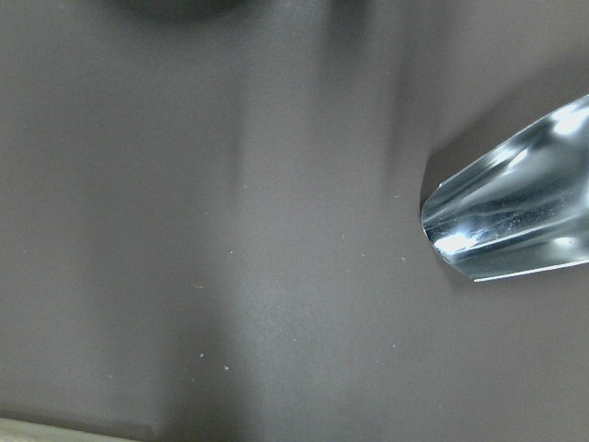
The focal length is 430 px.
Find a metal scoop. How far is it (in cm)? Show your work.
Position in the image: (510, 216)
Opposite edges: (502, 143), (525, 274)
Size in the image = sqrt((525 - 502)**2 + (274 - 143)**2) = 133 px
Physical size ~ 8.6 cm
Depth = focal length * physical size / size in the image = 430 * 8.6 / 133 = 27.8 cm
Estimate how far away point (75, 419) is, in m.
0.305
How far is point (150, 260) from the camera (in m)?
0.284
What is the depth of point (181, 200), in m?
0.277
